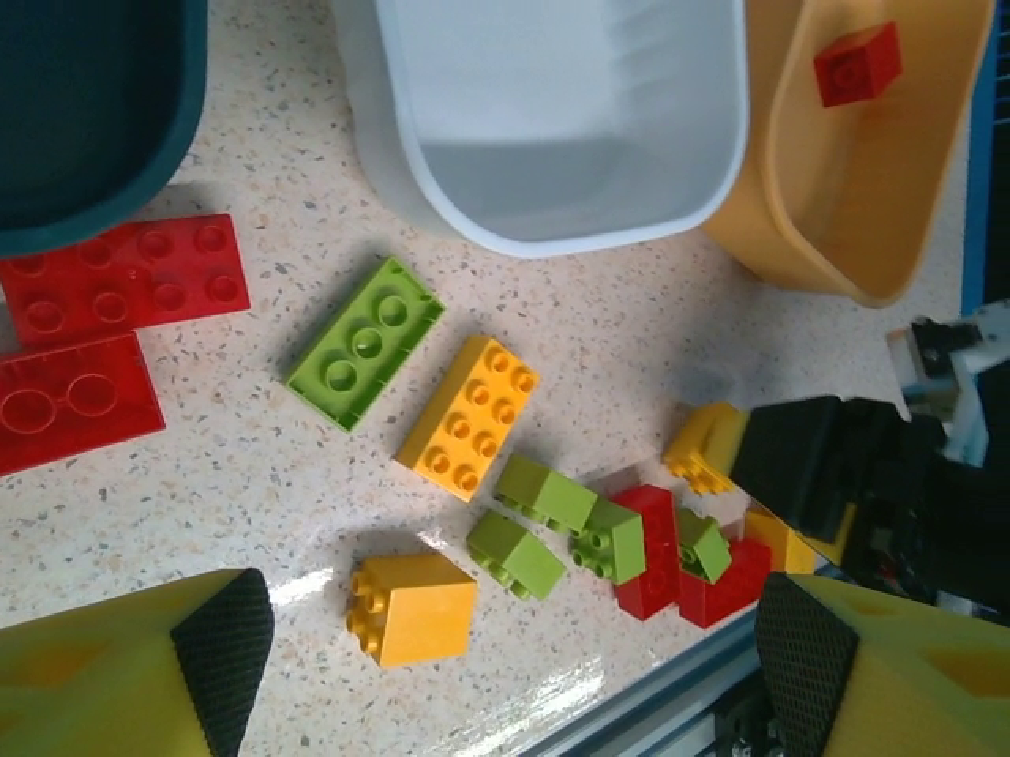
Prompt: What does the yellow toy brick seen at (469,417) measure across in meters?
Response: 0.036

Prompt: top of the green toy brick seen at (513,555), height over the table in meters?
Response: 0.032

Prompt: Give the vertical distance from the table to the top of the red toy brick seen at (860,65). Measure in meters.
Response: 0.037

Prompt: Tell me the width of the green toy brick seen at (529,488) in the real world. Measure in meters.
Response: 0.023

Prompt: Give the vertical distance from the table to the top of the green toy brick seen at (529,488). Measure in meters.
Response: 0.032

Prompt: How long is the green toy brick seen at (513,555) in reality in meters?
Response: 0.043

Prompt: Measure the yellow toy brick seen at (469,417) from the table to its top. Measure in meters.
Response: 0.023

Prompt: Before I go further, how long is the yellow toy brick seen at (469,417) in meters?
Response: 0.062

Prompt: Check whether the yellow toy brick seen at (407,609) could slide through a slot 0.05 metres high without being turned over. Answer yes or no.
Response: yes

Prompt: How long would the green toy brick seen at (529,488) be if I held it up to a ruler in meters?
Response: 0.045

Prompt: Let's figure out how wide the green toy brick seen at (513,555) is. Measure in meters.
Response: 0.025

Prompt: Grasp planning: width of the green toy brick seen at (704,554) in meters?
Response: 0.026

